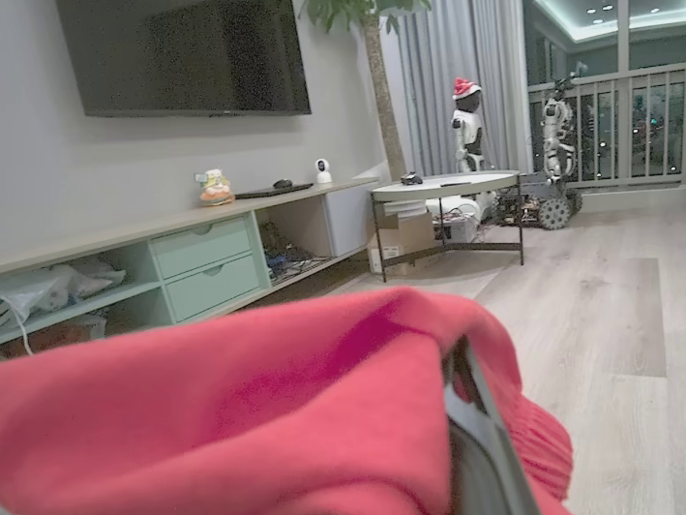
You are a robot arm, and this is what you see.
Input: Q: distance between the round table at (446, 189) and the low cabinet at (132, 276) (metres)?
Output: 1.32 m.
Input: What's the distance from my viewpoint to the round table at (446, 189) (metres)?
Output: 2.23 m.
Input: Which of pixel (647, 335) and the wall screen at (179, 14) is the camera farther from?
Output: The wall screen at (179, 14).
